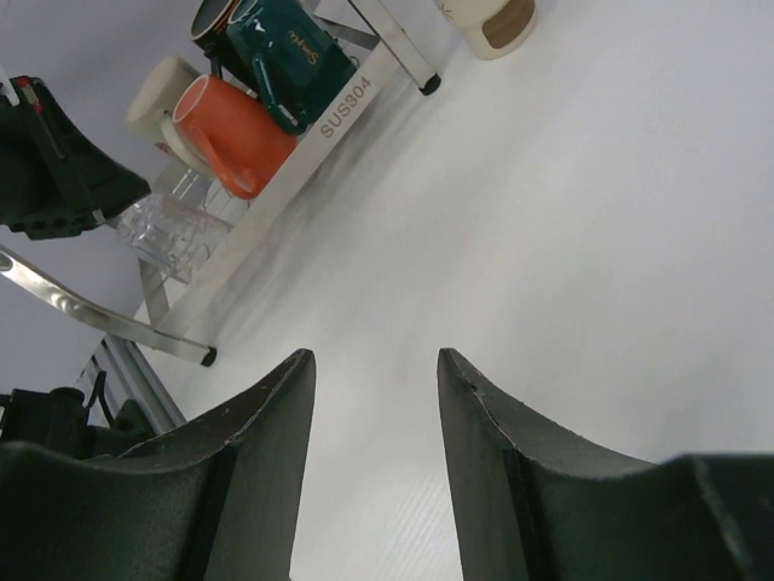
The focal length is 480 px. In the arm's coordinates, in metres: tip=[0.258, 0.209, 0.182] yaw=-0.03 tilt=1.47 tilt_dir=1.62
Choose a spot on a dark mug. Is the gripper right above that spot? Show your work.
Dark mug: at (296, 61)
Where the gripper would land: (560, 461)
Error right in the picture ≈ -0.134 m
Error up in the picture ≈ 0.353 m
Picture right, in the arm's axes = (cos(yaw), sin(yaw)) = (cos(-0.03), sin(-0.03)) = (1.000, -0.030)
Picture up, in the arm's axes = (-sin(yaw), cos(yaw)) = (0.030, 1.000)
Move = error right × picture right + error up × picture up = -0.134 × (1.000, -0.030) + 0.353 × (0.030, 1.000) = (-0.123, 0.357) m
Target = tip + move = (0.258, 0.209) + (-0.123, 0.357) = (0.135, 0.566) m
Distance to move = √((-0.123)² + 0.357²) = 0.378 m
Lined up (within 0.02 m)? 0.378 ≥ 0.02, so no
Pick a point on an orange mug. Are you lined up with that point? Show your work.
Orange mug: at (230, 126)
Where the gripper would land: (560, 461)
Error right in the picture ≈ -0.211 m
Error up in the picture ≈ 0.313 m
Picture right, in the arm's axes = (cos(yaw), sin(yaw)) = (cos(-0.03), sin(-0.03)) = (1.000, -0.030)
Picture up, in the arm's axes = (-sin(yaw), cos(yaw)) = (0.030, 1.000)
Move = error right × picture right + error up × picture up = -0.211 × (1.000, -0.030) + 0.313 × (0.030, 1.000) = (-0.202, 0.319) m
Target = tip + move = (0.258, 0.209) + (-0.202, 0.319) = (0.056, 0.528) m
Distance to move = √((-0.202)² + 0.319²) = 0.378 m
Lined up (within 0.02 m)? 0.378 ≥ 0.02, so no
